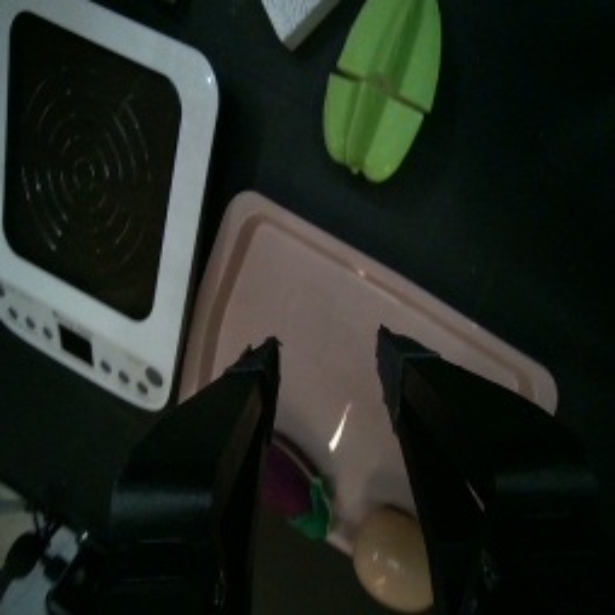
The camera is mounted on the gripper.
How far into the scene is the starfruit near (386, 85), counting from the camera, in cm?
19.3 cm or so.
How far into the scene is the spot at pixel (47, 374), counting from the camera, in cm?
34.0 cm or so.
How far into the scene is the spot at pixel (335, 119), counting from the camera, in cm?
20.7 cm or so.
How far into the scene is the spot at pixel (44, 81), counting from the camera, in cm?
25.2 cm or so.
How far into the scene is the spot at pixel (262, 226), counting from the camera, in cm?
26.1 cm or so.
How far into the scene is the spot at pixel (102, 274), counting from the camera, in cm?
27.5 cm or so.
